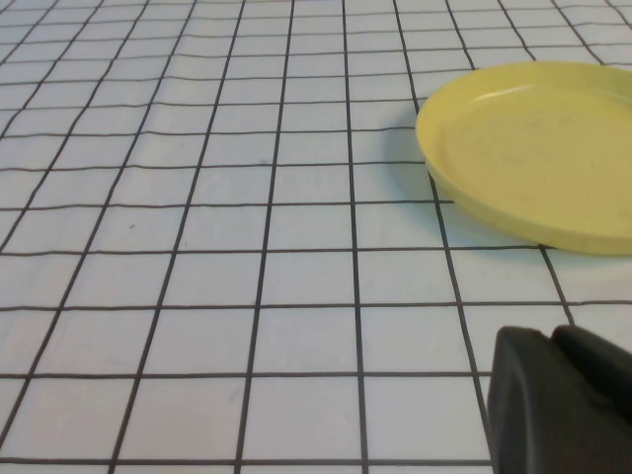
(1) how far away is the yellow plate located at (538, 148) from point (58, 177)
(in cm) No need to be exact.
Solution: 29 centimeters.
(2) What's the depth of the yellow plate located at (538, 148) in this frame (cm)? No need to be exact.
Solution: 36 centimeters.
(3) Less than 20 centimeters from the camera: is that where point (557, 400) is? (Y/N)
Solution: Y.
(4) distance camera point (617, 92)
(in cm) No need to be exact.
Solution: 40 centimeters.
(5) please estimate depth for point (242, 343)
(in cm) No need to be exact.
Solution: 27 centimeters.
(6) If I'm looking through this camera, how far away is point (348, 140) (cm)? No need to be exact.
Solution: 38 centimeters.
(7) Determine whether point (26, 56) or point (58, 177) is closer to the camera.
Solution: Point (58, 177).
